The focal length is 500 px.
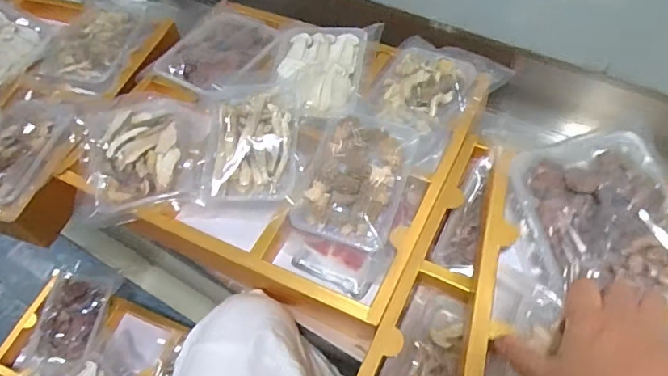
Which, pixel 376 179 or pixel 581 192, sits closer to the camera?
pixel 581 192

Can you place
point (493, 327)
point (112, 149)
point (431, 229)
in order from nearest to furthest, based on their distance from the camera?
point (493, 327), point (431, 229), point (112, 149)

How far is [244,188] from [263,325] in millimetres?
157

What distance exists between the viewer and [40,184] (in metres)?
0.627

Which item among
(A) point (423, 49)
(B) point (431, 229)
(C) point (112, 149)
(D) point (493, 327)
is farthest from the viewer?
(A) point (423, 49)

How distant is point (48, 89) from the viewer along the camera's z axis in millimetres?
714

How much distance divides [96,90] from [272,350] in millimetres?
461

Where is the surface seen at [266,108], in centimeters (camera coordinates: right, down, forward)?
(-8.3, -9.7, 60.6)

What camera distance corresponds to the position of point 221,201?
58.1 centimetres

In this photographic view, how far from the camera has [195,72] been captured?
2.223 ft

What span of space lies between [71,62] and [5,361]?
1.793ft

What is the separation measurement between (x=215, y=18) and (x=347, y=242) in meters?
0.421

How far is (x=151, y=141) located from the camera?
620 millimetres

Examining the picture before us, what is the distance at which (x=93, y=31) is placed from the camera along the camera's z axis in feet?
2.442

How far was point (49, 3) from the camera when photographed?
88.7 centimetres

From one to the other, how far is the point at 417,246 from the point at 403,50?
11.78 inches

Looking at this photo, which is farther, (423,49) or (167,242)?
(167,242)

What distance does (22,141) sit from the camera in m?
0.639

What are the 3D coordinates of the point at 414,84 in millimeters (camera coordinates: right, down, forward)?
(105, -135, 642)

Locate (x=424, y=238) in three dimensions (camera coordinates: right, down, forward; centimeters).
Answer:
(10.0, 5.6, 54.6)

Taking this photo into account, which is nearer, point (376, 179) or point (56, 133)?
point (376, 179)

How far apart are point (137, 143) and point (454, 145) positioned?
39.4cm

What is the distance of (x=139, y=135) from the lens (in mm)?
627
